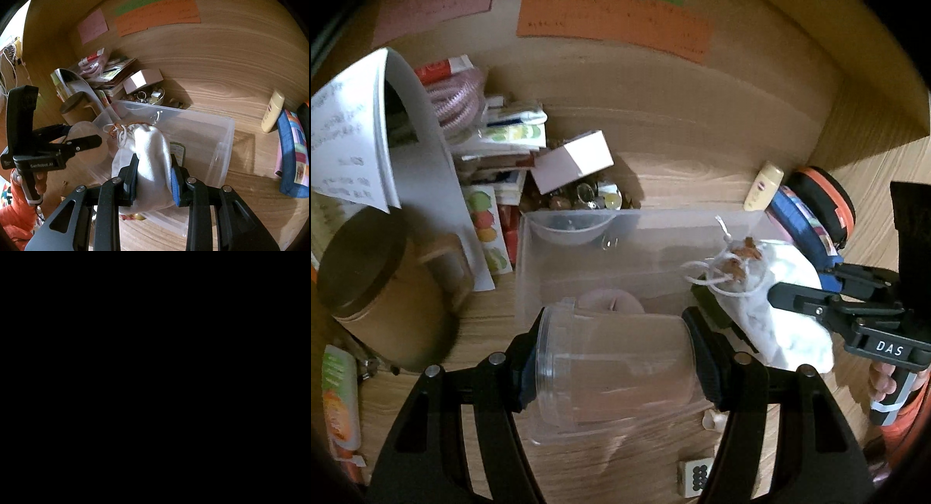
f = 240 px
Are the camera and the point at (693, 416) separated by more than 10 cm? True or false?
True
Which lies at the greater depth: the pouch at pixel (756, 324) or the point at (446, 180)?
pouch at pixel (756, 324)
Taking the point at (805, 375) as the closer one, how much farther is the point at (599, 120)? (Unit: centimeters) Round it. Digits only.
18
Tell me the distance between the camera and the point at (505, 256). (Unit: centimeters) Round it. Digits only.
20
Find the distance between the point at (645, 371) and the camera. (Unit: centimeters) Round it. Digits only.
8
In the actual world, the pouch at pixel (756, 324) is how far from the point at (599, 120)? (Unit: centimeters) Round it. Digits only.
25
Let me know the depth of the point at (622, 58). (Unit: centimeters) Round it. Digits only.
19
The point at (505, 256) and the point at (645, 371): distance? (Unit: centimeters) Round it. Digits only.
17
